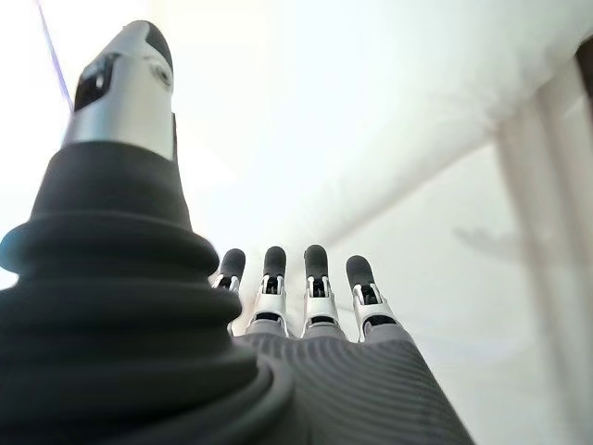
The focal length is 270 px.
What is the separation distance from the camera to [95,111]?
58mm

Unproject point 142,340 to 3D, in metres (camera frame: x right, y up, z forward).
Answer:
(-0.024, -0.021, 0.050)

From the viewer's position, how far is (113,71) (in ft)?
0.204

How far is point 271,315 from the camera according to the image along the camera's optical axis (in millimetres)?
120

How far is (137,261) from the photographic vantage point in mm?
54

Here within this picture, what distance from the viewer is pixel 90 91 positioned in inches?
2.39

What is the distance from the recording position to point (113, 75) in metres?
0.062

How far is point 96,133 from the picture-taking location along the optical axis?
0.056 m

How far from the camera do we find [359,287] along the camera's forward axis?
0.473 ft

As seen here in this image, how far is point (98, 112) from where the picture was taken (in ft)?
0.191

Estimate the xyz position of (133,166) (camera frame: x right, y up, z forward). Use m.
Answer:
(-0.029, 0.013, 0.057)
